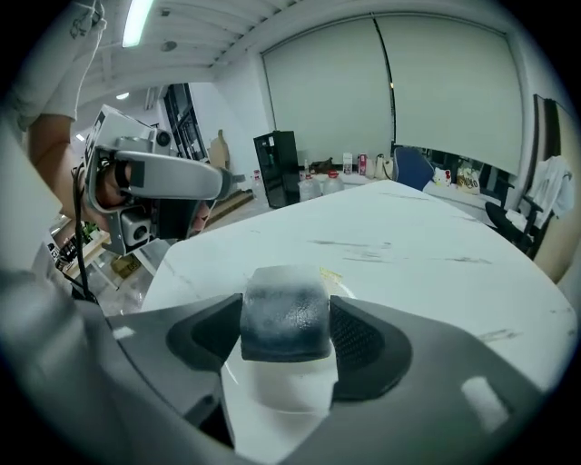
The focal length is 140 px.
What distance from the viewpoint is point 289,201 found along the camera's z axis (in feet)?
6.667

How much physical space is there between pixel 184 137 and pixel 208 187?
22.959 ft

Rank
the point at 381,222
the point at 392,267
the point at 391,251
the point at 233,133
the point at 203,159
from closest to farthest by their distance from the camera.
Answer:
1. the point at 392,267
2. the point at 391,251
3. the point at 381,222
4. the point at 233,133
5. the point at 203,159

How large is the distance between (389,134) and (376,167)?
1.629 ft

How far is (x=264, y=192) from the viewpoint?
226.3cm

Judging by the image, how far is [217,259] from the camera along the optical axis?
242 millimetres

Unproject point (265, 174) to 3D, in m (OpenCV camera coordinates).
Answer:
(-0.320, -0.799, 1.937)

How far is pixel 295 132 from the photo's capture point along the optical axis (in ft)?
6.567

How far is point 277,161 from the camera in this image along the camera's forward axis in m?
1.691

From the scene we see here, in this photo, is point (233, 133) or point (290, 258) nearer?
point (290, 258)

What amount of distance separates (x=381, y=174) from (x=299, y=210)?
5.593 feet

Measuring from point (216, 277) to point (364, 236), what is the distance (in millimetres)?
264

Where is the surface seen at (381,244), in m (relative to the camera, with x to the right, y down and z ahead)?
(0.155, 0.026, 0.198)

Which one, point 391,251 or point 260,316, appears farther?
point 391,251

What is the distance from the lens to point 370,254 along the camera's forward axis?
0.188m

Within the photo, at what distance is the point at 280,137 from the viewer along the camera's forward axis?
1548 mm

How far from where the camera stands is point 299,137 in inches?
79.72

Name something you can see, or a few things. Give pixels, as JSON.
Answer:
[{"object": "white plate", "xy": [273, 391]}, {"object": "white marble table", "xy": [427, 255]}]
